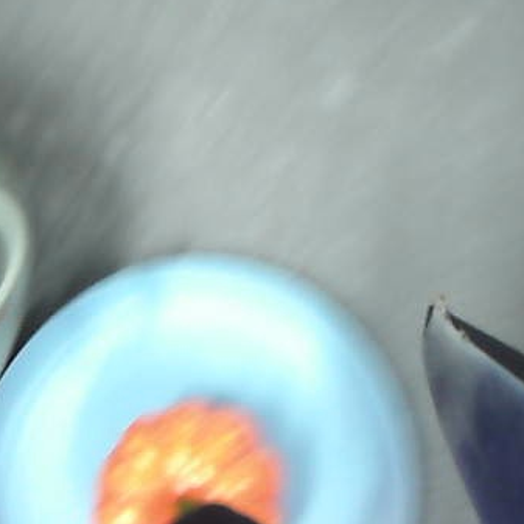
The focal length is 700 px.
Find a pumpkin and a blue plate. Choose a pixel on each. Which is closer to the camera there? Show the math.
Pumpkin: at (196, 454), depth ≈ 28.4 cm
Blue plate: at (165, 331), depth ≈ 36.7 cm
Depths: 28.4 < 36.7
Closer to the camera: pumpkin
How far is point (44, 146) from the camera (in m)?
0.440
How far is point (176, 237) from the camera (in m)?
0.401
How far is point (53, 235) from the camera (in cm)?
40.5
